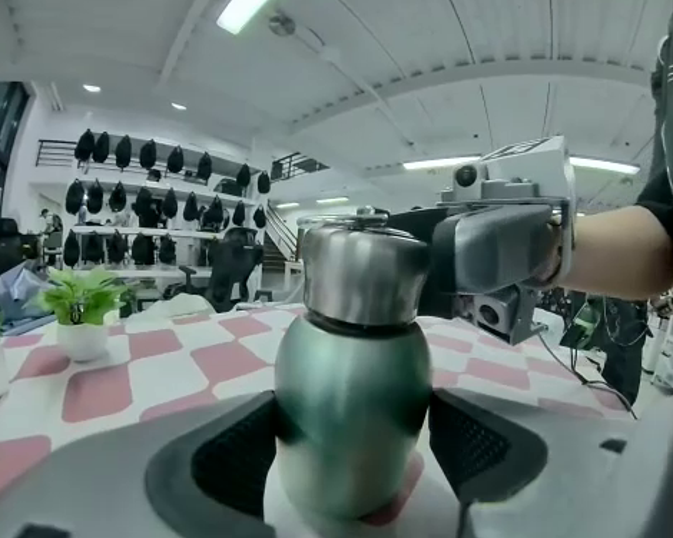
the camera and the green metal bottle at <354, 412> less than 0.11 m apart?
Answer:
yep
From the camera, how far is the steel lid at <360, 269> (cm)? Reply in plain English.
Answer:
Along the camera's viewing axis, the steel lid at <360, 269> is 7.5 cm out.
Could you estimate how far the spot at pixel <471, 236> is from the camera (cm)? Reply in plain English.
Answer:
From the viewpoint of this photo, the spot at pixel <471, 236> is 6.8 cm away.
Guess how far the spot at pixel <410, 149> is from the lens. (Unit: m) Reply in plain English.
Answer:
Along the camera's viewing axis, the spot at pixel <410, 149> is 3.347 m out.
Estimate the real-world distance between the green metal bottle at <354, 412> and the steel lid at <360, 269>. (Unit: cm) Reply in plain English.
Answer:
The green metal bottle at <354, 412> and the steel lid at <360, 269> sit about 5.3 cm from each other.
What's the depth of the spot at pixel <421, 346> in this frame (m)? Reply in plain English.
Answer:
Along the camera's viewing axis, the spot at pixel <421, 346> is 0.084 m out.
